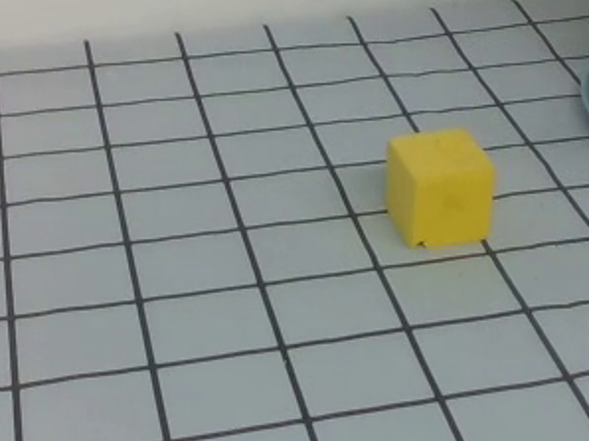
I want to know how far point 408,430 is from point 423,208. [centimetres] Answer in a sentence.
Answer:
Measured in 3D, the distance from point 408,430 to point 423,208 is 11 cm.
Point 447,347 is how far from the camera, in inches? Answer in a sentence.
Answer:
From where the picture was taken, point 447,347 is about 17 in away.
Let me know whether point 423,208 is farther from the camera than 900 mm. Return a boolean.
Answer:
False
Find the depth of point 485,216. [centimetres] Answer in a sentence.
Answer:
The camera sees point 485,216 at a depth of 49 cm.
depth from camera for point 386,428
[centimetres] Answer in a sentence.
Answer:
Point 386,428 lies at roughly 40 cm from the camera.
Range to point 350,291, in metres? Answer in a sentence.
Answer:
From the lens, point 350,291 is about 0.47 m away.
